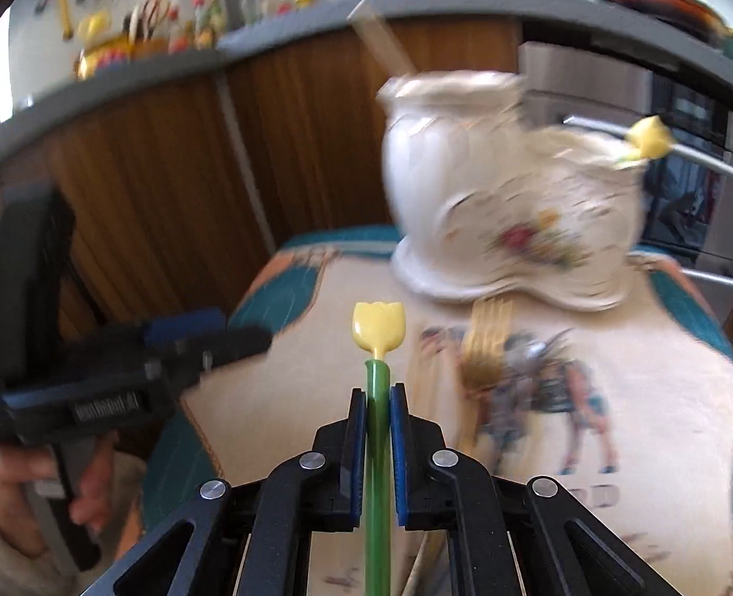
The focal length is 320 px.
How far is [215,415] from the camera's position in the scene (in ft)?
0.605

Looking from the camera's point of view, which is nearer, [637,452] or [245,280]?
[637,452]

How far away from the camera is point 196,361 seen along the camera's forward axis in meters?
0.122

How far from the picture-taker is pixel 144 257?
365 mm

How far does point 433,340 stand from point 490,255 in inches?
2.63

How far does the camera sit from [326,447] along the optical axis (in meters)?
0.085

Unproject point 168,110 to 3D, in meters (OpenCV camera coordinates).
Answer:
(-0.292, -0.280, 0.350)

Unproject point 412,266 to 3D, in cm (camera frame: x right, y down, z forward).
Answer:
(3.3, -2.3, 23.3)

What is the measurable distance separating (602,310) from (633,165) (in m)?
0.114

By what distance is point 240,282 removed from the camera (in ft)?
1.868

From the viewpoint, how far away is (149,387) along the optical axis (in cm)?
9.3

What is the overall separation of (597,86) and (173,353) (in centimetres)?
53.5

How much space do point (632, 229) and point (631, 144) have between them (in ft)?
0.189

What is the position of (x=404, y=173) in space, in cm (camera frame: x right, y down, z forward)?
(2.1, -7.1, 17.4)

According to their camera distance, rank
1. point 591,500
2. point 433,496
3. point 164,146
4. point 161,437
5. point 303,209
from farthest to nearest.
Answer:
1. point 303,209
2. point 164,146
3. point 161,437
4. point 591,500
5. point 433,496

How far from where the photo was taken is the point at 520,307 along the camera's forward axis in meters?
0.213

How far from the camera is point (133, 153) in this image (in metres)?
0.316

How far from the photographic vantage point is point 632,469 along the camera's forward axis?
0.356ft

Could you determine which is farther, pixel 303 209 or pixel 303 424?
pixel 303 209

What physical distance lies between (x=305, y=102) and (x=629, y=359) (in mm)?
524

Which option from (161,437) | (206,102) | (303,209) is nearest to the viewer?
(161,437)

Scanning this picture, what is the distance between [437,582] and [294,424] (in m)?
0.117

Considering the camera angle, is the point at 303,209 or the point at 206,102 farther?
the point at 303,209
